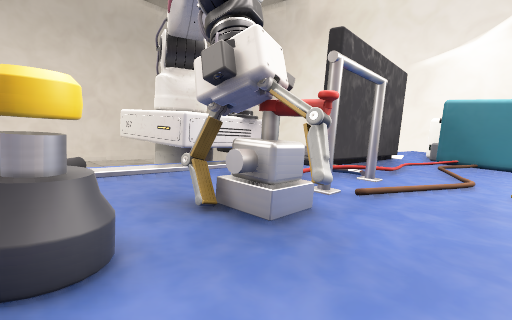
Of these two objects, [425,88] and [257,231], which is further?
[425,88]

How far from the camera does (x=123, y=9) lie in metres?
5.499

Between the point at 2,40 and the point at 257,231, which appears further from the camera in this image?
the point at 2,40

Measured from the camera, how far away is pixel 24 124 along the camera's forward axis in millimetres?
4599

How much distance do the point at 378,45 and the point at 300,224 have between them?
467.5 centimetres

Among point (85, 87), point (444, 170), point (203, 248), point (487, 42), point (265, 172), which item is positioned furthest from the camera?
point (85, 87)

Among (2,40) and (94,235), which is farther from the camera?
(2,40)

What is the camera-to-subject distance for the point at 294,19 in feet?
17.030

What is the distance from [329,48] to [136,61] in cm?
591.0

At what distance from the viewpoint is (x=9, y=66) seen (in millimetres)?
156

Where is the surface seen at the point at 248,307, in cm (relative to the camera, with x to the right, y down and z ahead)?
(-0.4, 8.2, 15.9)

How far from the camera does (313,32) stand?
4952mm

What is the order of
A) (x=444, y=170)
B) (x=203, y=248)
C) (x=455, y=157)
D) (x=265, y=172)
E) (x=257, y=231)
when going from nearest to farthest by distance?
(x=203, y=248), (x=257, y=231), (x=265, y=172), (x=444, y=170), (x=455, y=157)

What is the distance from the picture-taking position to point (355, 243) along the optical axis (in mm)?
265

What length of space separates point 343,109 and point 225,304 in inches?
29.24

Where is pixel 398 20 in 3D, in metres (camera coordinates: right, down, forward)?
(2.015, -1.972, 4.073)

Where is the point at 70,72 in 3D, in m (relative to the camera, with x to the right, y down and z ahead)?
(-3.207, -1.513, 4.980)

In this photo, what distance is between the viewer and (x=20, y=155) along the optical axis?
0.543 ft

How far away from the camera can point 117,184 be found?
1.404ft

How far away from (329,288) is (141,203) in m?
0.242

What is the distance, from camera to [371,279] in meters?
0.201

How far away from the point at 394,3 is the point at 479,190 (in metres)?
4.422

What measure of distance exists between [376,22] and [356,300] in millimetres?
4924
